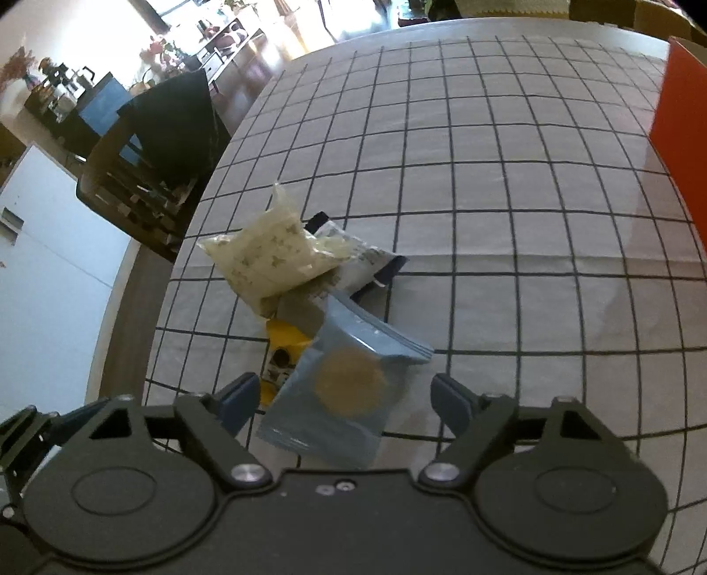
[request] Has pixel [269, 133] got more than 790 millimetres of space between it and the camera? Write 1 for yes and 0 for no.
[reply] 0
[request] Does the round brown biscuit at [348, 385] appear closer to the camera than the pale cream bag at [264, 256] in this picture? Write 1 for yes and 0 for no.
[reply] 1
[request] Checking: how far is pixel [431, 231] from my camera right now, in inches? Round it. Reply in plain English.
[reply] Pixel [431, 231] appears at a camera distance of 8 inches.
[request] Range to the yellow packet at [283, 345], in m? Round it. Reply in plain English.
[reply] Measured from the camera, the yellow packet at [283, 345] is 0.18 metres away.
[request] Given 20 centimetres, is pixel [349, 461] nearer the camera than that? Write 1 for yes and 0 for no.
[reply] 1
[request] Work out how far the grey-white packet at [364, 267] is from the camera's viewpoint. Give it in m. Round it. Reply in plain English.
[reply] In this image, the depth of the grey-white packet at [364, 267] is roughly 0.19 metres.
